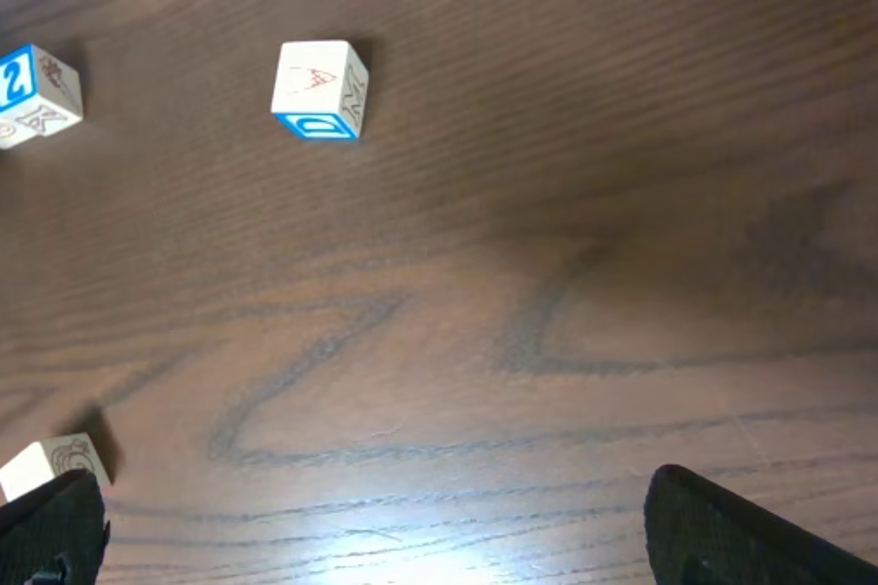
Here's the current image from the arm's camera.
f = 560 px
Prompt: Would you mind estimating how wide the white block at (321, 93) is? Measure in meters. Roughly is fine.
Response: 0.04 m

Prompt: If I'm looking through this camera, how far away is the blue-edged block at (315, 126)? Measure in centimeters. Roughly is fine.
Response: 24 cm

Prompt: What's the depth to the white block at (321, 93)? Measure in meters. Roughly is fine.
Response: 0.22 m

